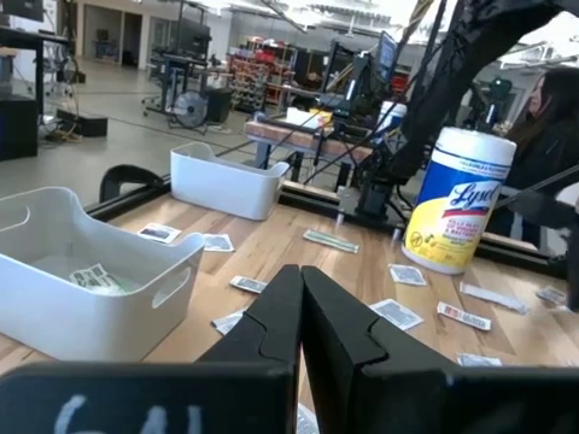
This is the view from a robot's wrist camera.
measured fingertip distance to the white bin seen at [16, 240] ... 383 millimeters
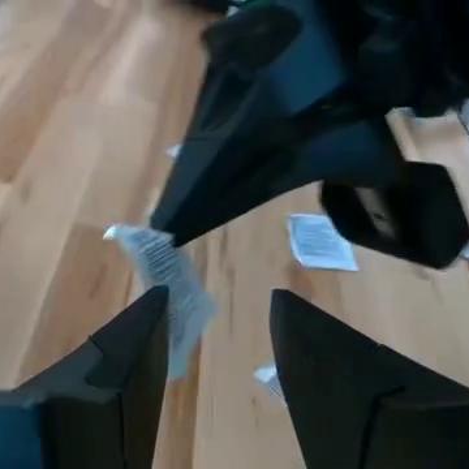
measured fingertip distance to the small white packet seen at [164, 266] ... 32 millimeters
